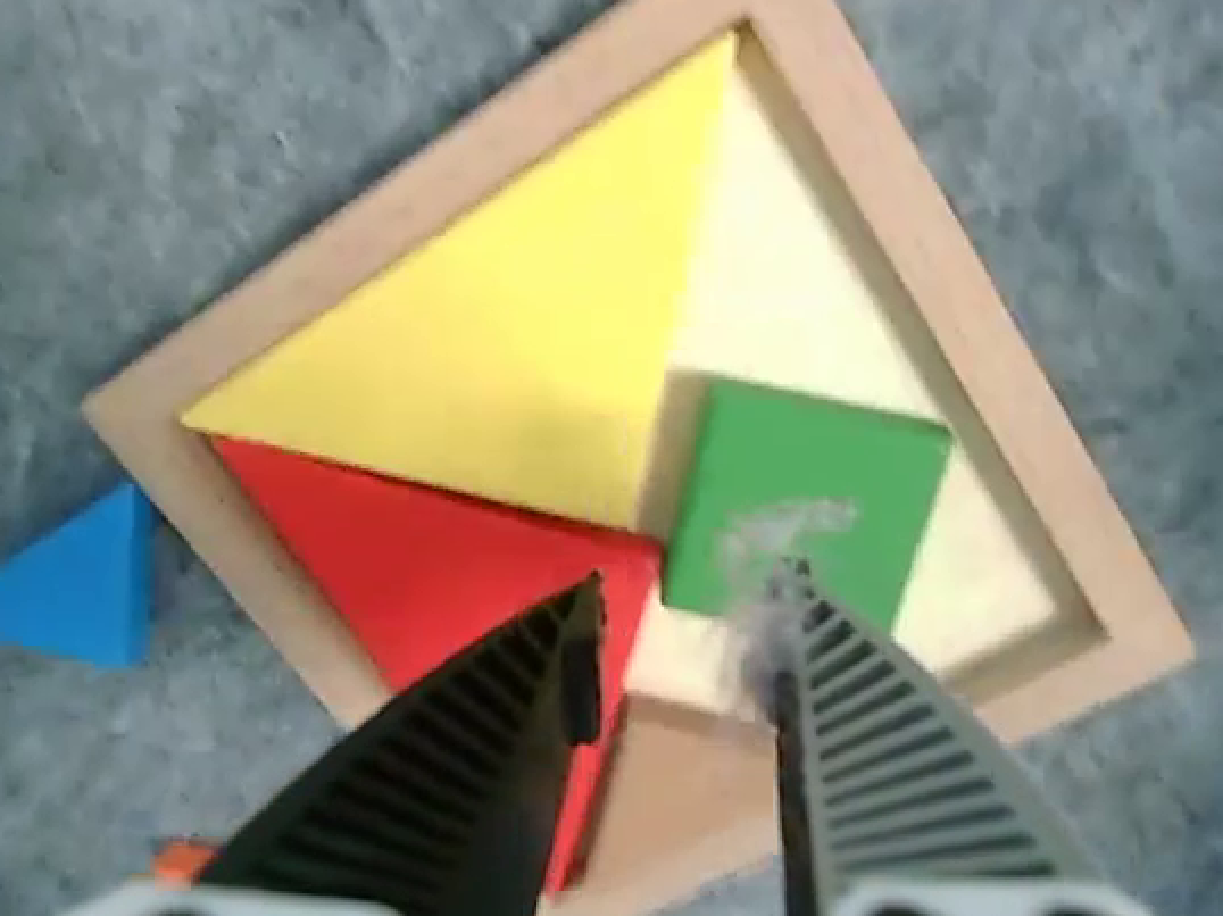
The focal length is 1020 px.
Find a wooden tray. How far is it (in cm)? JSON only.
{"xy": [974, 344], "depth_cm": 14.0}
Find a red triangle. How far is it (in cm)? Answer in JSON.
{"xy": [412, 558], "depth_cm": 15.7}
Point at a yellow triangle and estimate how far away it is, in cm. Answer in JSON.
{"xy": [517, 344], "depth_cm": 14.4}
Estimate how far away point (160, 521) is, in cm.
17.0
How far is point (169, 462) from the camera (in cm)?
15.6
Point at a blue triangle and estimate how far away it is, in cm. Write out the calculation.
Pixel: (71, 587)
Edges: (30, 543), (115, 667)
Size in the image = √((115 − 30)² + (667 − 543)²) = 150 px
True size ≈ 2.4 cm
Depth = focal length × true size / size in the image = 1020 × 2.4 / 150 = 16.3 cm
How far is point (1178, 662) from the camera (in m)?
0.15
